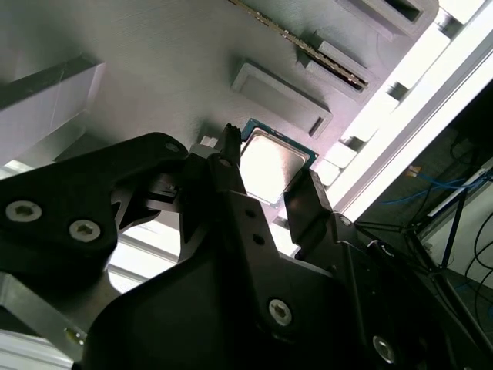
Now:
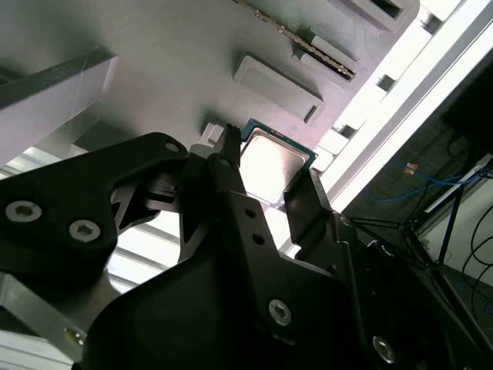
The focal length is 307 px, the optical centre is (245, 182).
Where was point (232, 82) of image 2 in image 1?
[230, 90]
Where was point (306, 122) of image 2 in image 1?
[311, 135]
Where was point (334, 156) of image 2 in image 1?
[341, 169]
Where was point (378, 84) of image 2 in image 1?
[389, 92]
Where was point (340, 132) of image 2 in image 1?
[347, 143]
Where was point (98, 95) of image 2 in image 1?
[84, 105]
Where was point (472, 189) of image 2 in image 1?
[476, 192]
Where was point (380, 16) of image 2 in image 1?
[397, 19]
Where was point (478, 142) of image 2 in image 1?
[483, 145]
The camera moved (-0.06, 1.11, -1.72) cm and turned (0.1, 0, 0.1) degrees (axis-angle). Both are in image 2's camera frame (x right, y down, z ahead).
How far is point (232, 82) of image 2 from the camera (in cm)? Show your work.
Same point in image 1: (230, 90)
Lens distortion: small
Corrected for the turn = (230, 90) rotated by (-0.1, 0, -0.1) degrees = (230, 91)
Shift in y = 91 − 82 = 9 px, too small to triangulate
Estimated depth ≈ 19.6 cm
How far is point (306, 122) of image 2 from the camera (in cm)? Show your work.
Same point in image 1: (311, 135)
Lens distortion: small
Corrected for the turn = (311, 135) rotated by (-0.1, 0, -0.1) degrees = (311, 135)
Shift in y = 135 − 122 = 13 px
Pixels from centre = 135 − 182 = -47 px
Depth = (focal length × move down − pixels from centre × move ahead) ÷ shift = (307 × 1.11 − (-47) × (-1.72)) ÷ 13 = (340.77 − 80.84) ÷ 13 = 259.93 ÷ 13 = 20.0 cm
